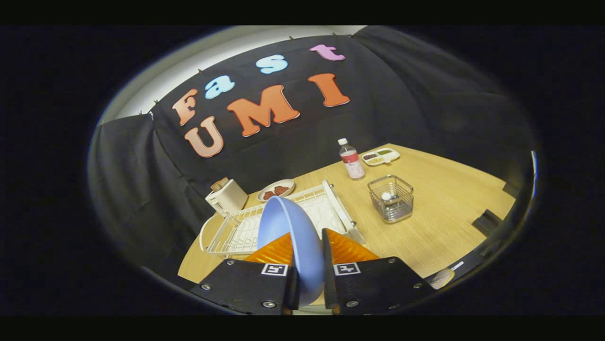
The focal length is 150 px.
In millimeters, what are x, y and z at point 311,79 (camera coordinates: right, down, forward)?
(31, -594, 674)

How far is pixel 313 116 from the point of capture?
760 millimetres

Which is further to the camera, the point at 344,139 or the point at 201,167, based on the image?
the point at 201,167

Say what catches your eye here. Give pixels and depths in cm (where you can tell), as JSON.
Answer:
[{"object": "divided snack tray", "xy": [381, 156], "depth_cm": 60.4}, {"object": "bottle", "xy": [351, 159], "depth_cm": 51.2}, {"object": "wooden table", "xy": [439, 227]}, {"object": "light blue plate", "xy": [275, 219]}, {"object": "white toaster", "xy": [227, 196], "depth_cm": 63.7}, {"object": "square wire basket", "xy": [391, 199]}]

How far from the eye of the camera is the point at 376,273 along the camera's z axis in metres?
0.060

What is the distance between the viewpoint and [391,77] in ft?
2.094

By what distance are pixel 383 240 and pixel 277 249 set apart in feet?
0.812

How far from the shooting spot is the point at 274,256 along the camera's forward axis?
0.094 m

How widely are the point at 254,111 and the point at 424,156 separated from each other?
85.1cm

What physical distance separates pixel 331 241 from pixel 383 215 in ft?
0.795

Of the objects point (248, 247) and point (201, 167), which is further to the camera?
point (201, 167)

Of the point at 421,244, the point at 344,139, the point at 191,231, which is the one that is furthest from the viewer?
the point at 191,231

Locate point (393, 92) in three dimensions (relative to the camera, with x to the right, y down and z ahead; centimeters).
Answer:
(52.5, -57.8, 68.4)

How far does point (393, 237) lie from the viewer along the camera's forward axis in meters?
0.248

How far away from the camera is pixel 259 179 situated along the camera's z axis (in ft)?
2.950

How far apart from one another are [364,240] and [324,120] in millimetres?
697

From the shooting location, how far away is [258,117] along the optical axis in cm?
75.3

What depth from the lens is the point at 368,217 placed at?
0.337 meters
